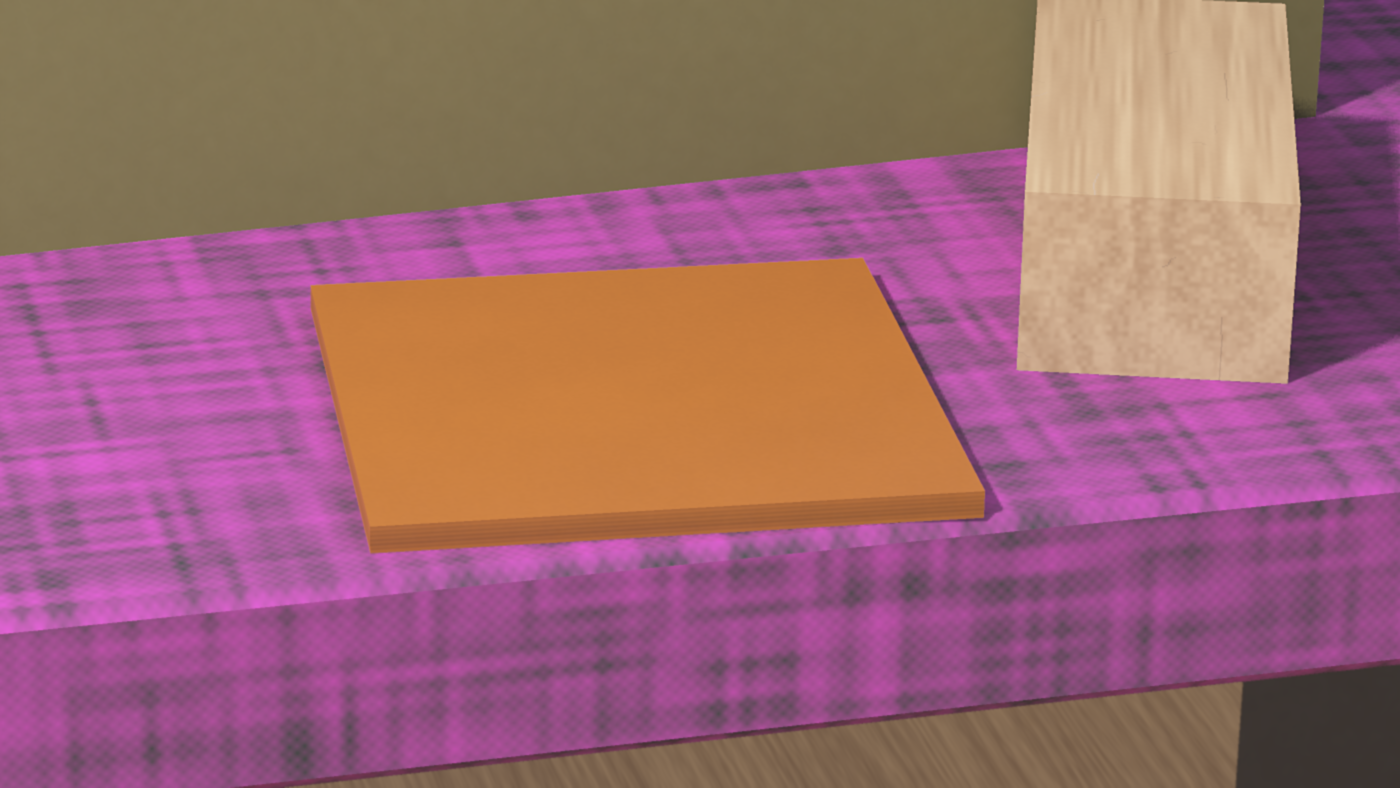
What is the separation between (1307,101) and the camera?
0.790 meters

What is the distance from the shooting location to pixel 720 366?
685 mm

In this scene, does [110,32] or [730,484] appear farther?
[110,32]

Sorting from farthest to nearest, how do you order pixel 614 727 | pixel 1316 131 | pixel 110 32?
pixel 1316 131, pixel 110 32, pixel 614 727

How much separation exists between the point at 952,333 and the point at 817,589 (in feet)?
0.240

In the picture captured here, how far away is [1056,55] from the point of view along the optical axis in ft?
2.414

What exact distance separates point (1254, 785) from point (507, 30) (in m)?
1.117

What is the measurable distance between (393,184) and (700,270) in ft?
0.185

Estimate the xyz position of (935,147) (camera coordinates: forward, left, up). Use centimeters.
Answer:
(77.2, -3.8, 3.9)

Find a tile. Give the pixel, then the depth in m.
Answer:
[633,406], 0.672 m

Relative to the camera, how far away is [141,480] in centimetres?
65.6

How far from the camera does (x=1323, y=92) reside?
0.803m

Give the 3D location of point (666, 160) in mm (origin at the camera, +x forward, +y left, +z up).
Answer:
(757, 5, 37)

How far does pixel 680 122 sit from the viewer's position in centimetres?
75.6

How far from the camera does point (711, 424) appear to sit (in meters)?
0.666

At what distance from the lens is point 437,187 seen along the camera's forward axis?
747mm

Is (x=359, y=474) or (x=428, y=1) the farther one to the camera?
(x=428, y=1)

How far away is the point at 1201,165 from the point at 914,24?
0.082 meters
